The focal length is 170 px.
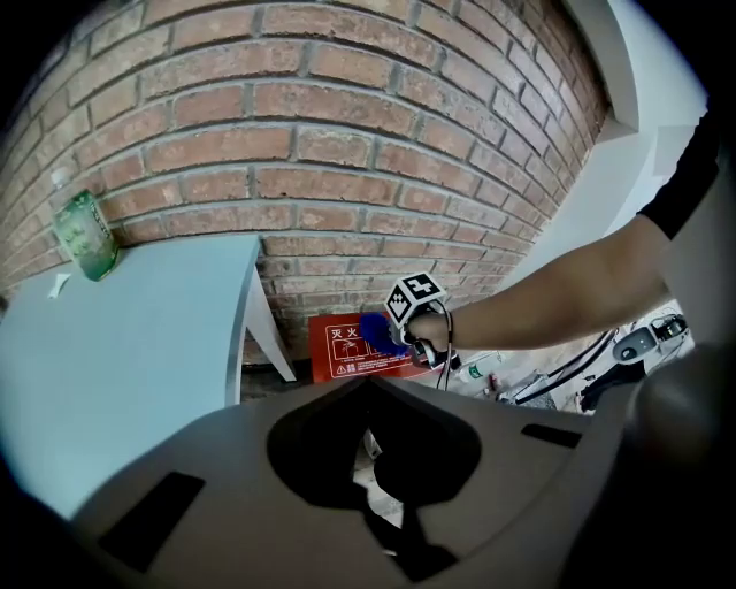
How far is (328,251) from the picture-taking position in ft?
1.15

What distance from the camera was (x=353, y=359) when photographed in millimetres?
395

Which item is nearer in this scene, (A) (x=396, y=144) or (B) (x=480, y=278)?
(A) (x=396, y=144)

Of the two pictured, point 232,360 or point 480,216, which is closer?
point 232,360

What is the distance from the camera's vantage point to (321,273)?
391 millimetres

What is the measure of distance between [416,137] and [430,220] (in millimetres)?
173

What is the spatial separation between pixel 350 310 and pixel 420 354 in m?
0.29

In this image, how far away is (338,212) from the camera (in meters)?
0.29

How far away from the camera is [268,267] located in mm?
336

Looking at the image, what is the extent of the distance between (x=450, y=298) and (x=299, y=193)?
645 millimetres

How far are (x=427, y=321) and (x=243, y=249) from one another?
1.054 feet

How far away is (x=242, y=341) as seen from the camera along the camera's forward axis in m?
0.18

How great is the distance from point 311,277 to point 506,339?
38.6 cm

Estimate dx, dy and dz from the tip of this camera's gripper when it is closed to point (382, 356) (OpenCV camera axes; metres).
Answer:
(0.027, 0.104, 0.308)

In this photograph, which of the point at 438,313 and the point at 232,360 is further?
the point at 438,313

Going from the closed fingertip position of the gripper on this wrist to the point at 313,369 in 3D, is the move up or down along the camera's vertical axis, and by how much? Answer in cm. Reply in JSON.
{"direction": "down", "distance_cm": 11.7}

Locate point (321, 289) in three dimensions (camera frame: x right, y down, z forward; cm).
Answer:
(-12.0, -0.9, 43.4)

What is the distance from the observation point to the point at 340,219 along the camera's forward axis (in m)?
0.30

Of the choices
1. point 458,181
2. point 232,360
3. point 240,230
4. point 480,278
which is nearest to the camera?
point 232,360

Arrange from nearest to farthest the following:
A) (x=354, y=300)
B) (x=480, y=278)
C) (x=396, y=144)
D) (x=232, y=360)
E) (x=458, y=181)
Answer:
(x=232, y=360) → (x=396, y=144) → (x=458, y=181) → (x=354, y=300) → (x=480, y=278)

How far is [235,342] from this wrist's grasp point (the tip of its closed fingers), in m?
0.16

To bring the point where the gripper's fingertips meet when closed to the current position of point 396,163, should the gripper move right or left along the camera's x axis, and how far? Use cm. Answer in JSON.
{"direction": "right", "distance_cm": 3.8}

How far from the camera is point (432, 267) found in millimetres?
486

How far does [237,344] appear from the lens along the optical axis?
0.16 m

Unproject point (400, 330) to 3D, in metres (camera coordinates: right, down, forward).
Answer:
(0.057, 0.067, 0.300)

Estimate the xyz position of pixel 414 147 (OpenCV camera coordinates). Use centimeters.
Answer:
(7.5, -23.8, 23.1)

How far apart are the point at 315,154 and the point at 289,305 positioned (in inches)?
14.20
